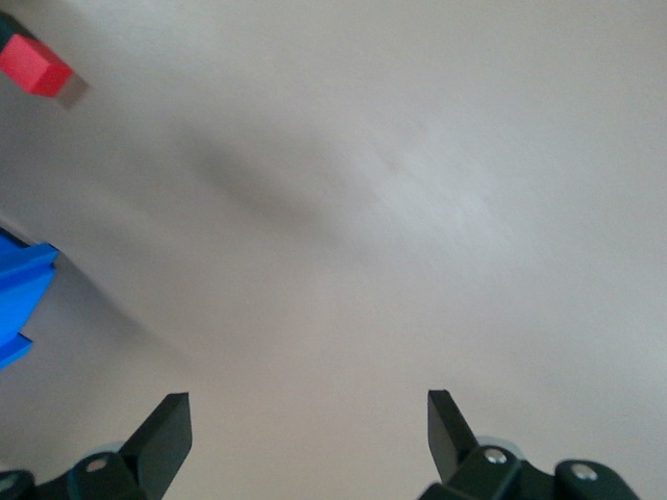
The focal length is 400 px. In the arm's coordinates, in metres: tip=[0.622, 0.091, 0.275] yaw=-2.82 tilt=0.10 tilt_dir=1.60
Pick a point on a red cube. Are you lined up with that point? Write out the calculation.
Red cube: pixel (34, 65)
Spot straight below the gripper: (330, 252)
Error right in the image ≈ -0.264 m
Error up in the image ≈ 0.184 m
Image right, in the arm's axes = (cos(yaw), sin(yaw)) = (cos(-2.82), sin(-2.82)) = (-0.949, -0.316)
Image up, in the arm's axes = (-sin(yaw), cos(yaw)) = (0.316, -0.949)
Move = error right × image right + error up × image up = -0.264 × (-0.949, -0.316) + 0.184 × (0.316, -0.949) = (0.309, -0.091) m
New position = tip + move = (0.622, 0.091) + (0.309, -0.091) = (0.931, 0.000) m
Length of the move = √(0.309² + (-0.091)²) = 0.322 m
Lined up (within 0.02 m)? 0.322 ≥ 0.02, so no
